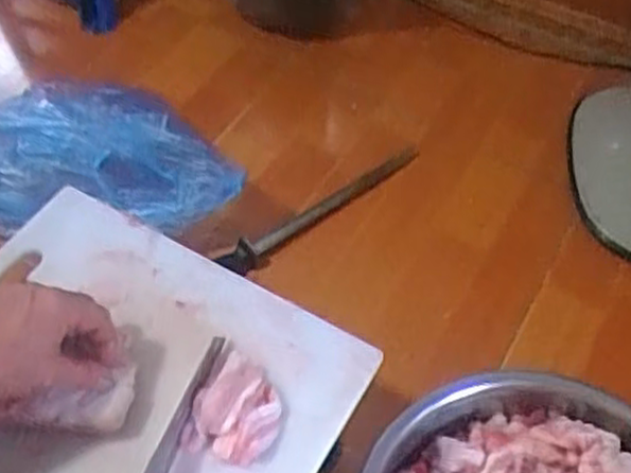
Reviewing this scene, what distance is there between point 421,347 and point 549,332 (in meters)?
0.174

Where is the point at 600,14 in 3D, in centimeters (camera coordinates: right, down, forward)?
(43.9, -34.2, 122.0)

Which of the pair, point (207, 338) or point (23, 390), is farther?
point (207, 338)

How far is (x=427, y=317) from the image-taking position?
3.637ft

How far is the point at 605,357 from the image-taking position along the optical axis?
1068mm

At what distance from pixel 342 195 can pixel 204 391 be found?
565 millimetres

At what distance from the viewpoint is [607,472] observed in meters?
0.766

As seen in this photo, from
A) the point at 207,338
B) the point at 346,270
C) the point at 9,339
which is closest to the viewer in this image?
the point at 9,339

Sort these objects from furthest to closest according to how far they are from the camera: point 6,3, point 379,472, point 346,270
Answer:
point 6,3 > point 346,270 > point 379,472

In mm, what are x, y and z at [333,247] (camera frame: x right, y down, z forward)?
(26, 16, 1153)

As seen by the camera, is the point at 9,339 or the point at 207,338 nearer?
the point at 9,339

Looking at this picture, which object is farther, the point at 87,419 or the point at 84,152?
the point at 84,152

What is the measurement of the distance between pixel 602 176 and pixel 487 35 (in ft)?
1.112

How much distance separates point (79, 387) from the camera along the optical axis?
2.021 ft

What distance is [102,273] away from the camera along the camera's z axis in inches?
27.97

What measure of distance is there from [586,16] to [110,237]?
85.4 cm

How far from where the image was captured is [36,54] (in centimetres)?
132.8

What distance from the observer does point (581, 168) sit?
1181 mm

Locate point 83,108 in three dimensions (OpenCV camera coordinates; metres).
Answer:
(-0.299, -0.165, 1.050)

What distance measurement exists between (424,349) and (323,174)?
0.281 meters

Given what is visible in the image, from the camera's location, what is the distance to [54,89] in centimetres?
107.6

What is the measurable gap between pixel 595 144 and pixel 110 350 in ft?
2.630

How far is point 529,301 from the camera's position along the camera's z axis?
105.0 cm
